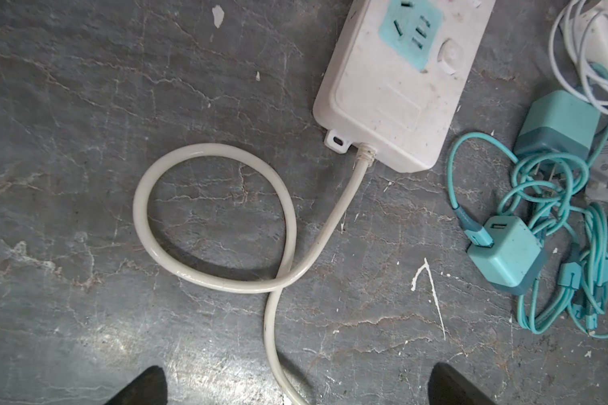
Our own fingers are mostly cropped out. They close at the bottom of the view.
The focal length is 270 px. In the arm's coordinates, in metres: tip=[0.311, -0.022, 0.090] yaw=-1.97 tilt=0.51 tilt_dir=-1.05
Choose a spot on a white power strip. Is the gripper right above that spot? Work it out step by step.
White power strip: at (388, 97)
Going straight down, the gripper lands at: (255, 308)
Gap right in the picture ≈ 0.074 m
Gap up in the picture ≈ 0.118 m
Picture right, in the arm's axes = (cos(yaw), sin(yaw)) = (cos(-1.97), sin(-1.97)) = (-0.389, -0.921)
Picture up, in the arm's axes = (-sin(yaw), cos(yaw)) = (0.921, -0.389)
Move = gap right × picture right + gap up × picture up = 0.074 × (-0.389, -0.921) + 0.118 × (0.921, -0.389) = (0.080, -0.114) m
Goal = tip + move = (0.311, -0.022) + (0.080, -0.114) = (0.391, -0.136) m
Distance to move = √(0.080² + (-0.114)²) = 0.139 m
Lined up (within 0.02 m)? 0.139 ≥ 0.02, so no
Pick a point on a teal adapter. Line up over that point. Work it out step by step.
Teal adapter: at (560, 121)
Going straight down, the gripper lands at: (255, 308)
Gap right in the picture ≈ 0.230 m
Gap up in the picture ≈ 0.119 m
Picture right, in the arm's axes = (cos(yaw), sin(yaw)) = (cos(-1.97), sin(-1.97)) = (-0.389, -0.921)
Picture up, in the arm's axes = (-sin(yaw), cos(yaw)) = (0.921, -0.389)
Move = gap right × picture right + gap up × picture up = 0.230 × (-0.389, -0.921) + 0.119 × (0.921, -0.389) = (0.020, -0.258) m
Goal = tip + move = (0.311, -0.022) + (0.020, -0.258) = (0.331, -0.280) m
Distance to move = √(0.020² + (-0.258)²) = 0.259 m
Lined up before the move (within 0.02 m)? 0.259 ≥ 0.02, so no
